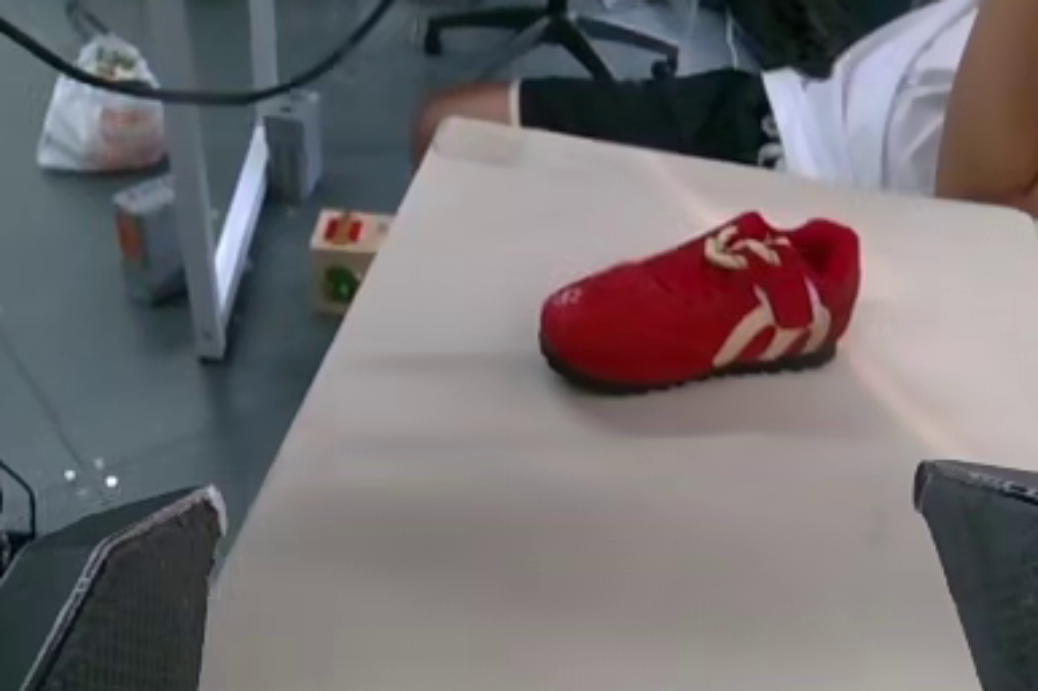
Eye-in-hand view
<question>How long is the small red fabric shoe at [754, 297] in cm? Just the number.</question>
<answer>15.2</answer>
<question>From this vantage point, how far off is the small red fabric shoe at [754, 297] in cm? Just the number.</question>
<answer>47.9</answer>
<question>What's the actual width across the small red fabric shoe at [754, 297] in cm? Just the number.</question>
<answer>6.6</answer>
